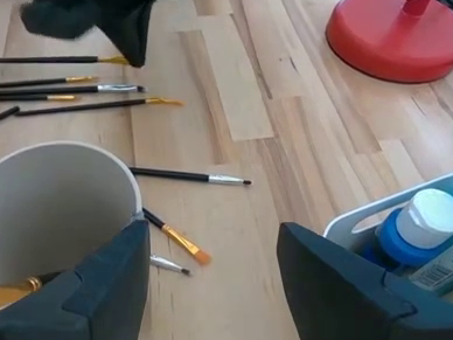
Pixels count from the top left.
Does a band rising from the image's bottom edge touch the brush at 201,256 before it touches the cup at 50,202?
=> yes
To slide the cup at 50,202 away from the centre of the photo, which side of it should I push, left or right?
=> right
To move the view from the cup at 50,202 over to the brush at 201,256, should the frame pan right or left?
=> right
